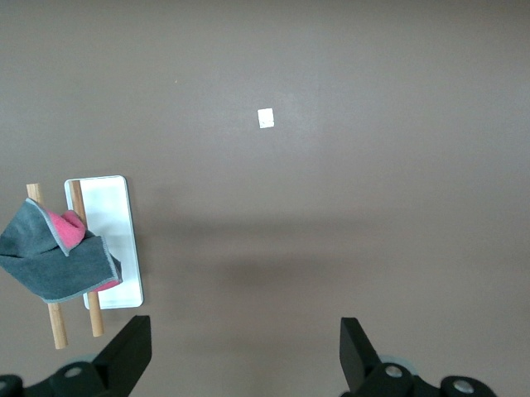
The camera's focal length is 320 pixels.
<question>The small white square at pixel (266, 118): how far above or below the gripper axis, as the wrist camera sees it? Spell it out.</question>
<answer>Up: seventeen centimetres.</answer>
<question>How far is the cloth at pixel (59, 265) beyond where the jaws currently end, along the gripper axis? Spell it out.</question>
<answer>Twenty-six centimetres.</answer>
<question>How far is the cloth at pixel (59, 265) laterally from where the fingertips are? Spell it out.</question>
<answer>Left: twenty-seven centimetres.</answer>
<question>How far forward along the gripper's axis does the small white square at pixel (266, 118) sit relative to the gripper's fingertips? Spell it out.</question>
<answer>Thirty-nine centimetres.</answer>
